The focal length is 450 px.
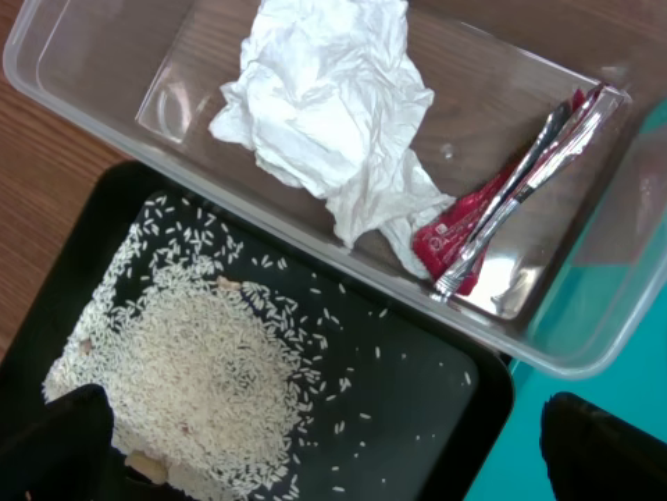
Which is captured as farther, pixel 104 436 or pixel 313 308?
pixel 313 308

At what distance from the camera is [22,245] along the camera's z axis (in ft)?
1.051

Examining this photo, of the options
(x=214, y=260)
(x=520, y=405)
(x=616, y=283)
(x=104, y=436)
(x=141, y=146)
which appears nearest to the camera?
(x=104, y=436)

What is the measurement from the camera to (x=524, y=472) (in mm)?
266

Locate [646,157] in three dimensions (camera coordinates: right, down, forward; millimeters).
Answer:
(162, -48, 232)

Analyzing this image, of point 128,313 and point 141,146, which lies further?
point 128,313

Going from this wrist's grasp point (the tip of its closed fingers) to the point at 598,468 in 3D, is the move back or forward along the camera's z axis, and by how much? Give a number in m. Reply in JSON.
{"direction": "back", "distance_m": 0.018}

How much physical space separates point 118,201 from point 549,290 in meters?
0.278

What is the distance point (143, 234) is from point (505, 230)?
238 millimetres

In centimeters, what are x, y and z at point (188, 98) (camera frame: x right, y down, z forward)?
(-10.1, -10.6, 31.3)

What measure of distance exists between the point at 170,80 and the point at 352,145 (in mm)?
149

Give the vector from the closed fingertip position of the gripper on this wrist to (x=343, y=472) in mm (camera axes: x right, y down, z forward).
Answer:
(8, 104, 185)

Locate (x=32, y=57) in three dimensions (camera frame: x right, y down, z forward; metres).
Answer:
(-0.154, -0.099, 0.228)

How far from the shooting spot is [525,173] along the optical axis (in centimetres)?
23.8

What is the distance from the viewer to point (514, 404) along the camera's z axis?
0.881 feet

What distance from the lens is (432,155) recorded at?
0.952 ft

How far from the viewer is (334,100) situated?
0.266m

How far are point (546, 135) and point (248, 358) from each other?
0.719 ft

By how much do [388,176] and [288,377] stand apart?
0.141 meters

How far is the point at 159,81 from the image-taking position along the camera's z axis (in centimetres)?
31.5

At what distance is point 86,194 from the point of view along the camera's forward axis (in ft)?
1.042

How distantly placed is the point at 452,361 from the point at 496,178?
11.2 centimetres

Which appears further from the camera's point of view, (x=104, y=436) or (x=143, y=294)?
(x=143, y=294)

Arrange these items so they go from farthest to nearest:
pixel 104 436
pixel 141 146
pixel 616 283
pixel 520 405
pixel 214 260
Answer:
pixel 214 260 > pixel 520 405 > pixel 141 146 > pixel 616 283 > pixel 104 436

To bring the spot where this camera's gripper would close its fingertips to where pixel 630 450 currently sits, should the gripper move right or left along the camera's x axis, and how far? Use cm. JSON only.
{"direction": "right", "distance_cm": 4.8}

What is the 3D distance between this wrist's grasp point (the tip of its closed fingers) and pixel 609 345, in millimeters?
137

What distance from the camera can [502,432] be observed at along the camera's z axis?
0.881 feet
